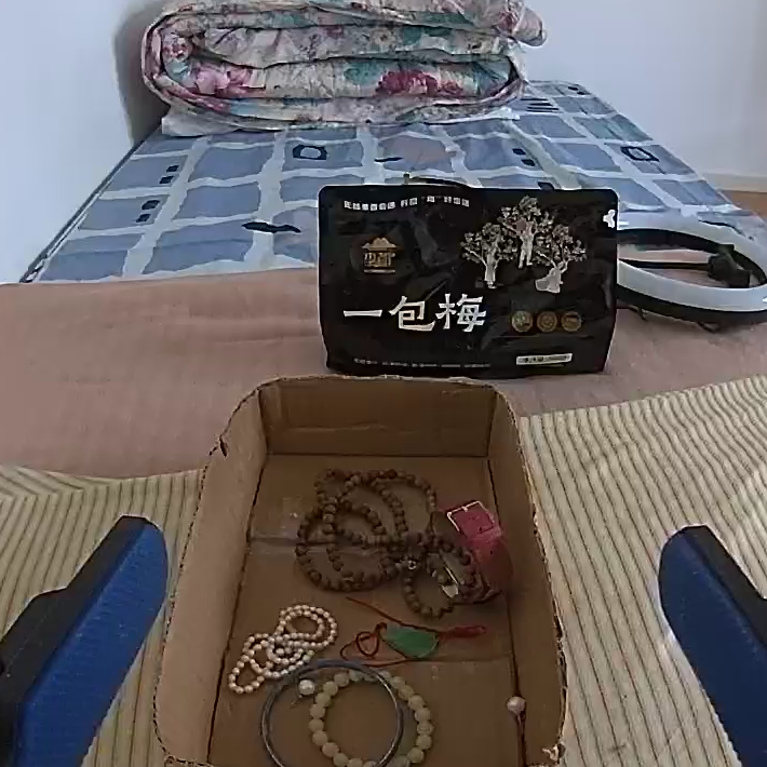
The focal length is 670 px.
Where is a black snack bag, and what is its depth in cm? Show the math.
Pixel: (468, 285)
Edge pixels: (318, 276), (617, 281)
Apparent size = sqrt((617 - 318)^2 + (281 - 276)^2) = 299 px
True size: about 23.8 cm
Distance = focal length * true size / apparent size = 670 * 23.8 / 299 = 53.3 cm
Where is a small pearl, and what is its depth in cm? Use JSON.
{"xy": [514, 704], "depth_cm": 29.7}
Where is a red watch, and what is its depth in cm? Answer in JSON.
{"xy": [478, 547], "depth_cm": 32.8}
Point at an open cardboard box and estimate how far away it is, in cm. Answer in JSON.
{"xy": [517, 480], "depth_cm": 37.2}
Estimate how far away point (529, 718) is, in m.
0.282
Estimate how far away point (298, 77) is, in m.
1.148
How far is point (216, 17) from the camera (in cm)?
104.7
